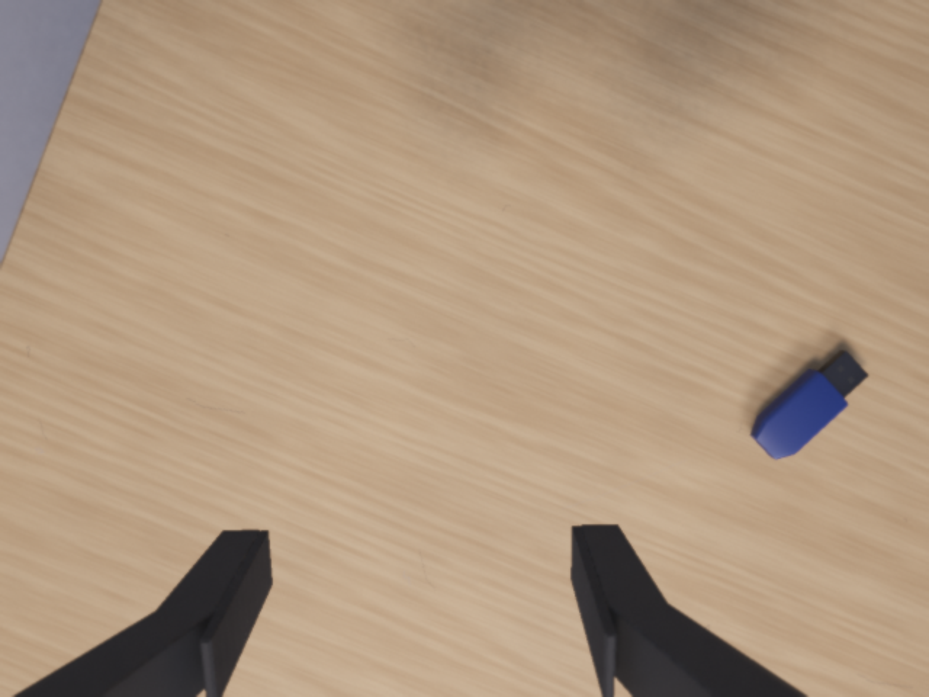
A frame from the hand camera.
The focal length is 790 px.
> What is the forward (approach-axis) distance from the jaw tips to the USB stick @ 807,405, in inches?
Still 5.6 in.
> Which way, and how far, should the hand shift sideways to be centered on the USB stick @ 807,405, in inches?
Looks like 4.9 in right.
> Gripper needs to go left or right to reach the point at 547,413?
The answer is right.
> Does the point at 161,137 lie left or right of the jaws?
That's left.
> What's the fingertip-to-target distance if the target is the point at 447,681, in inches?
Close to 7.1 in.
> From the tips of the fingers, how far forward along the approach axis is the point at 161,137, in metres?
0.164 m ahead.
